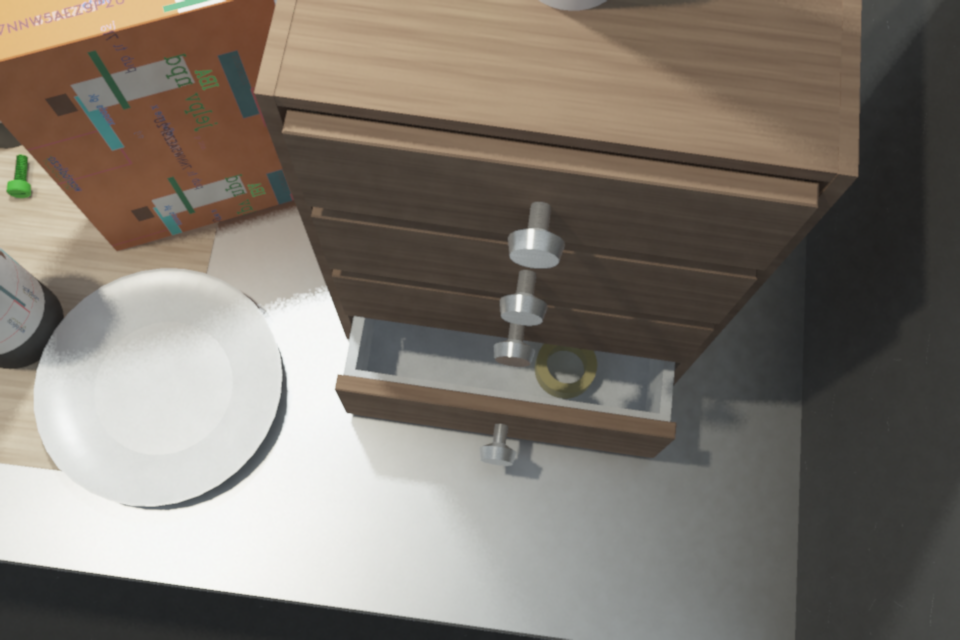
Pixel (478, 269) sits 0.564 m from the camera.
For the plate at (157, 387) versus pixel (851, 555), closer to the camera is pixel (851, 555).
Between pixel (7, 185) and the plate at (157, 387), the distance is 0.221 m.
